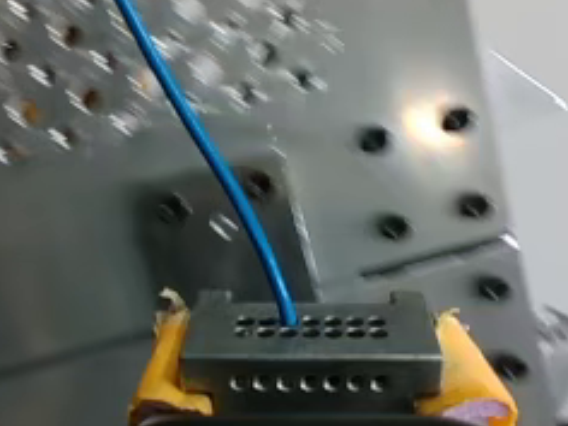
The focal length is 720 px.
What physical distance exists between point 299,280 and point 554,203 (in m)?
0.11

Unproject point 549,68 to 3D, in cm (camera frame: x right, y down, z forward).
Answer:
(9.8, -5.3, 26.9)

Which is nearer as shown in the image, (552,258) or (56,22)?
(56,22)

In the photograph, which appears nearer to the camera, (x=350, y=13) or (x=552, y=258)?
(x=350, y=13)

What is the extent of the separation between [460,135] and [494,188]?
0.88 inches

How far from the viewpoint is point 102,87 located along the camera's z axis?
0.24 metres

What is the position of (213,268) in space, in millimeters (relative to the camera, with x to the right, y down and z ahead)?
(-24, 19, 243)

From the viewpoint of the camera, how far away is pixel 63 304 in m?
0.24

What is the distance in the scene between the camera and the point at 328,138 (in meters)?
0.25

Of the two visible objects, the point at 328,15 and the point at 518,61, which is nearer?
the point at 328,15

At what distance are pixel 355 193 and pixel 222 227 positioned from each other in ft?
0.15

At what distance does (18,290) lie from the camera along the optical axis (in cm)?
24.2

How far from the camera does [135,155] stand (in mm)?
241

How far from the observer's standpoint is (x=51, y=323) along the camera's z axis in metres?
0.24

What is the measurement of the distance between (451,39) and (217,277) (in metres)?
0.11

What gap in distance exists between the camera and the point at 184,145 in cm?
24.2

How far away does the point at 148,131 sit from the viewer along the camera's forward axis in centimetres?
24.0

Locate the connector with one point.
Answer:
(311, 352)
